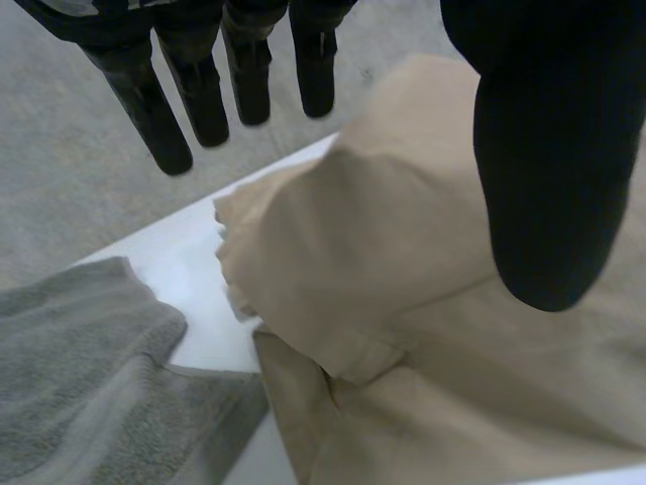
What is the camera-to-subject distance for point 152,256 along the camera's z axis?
513 millimetres

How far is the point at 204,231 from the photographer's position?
1.711 feet

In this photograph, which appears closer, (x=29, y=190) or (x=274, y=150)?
(x=29, y=190)

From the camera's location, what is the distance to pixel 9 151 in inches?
21.45

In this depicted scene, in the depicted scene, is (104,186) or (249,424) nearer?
(249,424)

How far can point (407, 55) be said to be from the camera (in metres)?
0.777

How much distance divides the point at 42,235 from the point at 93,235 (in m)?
0.067

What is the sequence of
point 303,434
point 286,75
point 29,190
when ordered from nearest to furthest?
point 303,434, point 29,190, point 286,75

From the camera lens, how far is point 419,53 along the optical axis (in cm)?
78.7

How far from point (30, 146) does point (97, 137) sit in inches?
3.34

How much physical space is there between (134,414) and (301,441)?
0.370 feet

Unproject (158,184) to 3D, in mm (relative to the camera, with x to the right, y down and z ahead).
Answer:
(-270, -101, 646)

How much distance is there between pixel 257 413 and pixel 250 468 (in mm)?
31

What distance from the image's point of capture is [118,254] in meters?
0.574

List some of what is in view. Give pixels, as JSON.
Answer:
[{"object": "grey towel", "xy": [91, 374]}, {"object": "tan garment", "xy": [424, 303]}]

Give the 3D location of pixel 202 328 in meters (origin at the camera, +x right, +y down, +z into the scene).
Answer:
(-0.099, 0.067, 0.321)

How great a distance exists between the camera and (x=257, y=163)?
70.9 cm

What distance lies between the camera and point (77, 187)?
0.594m
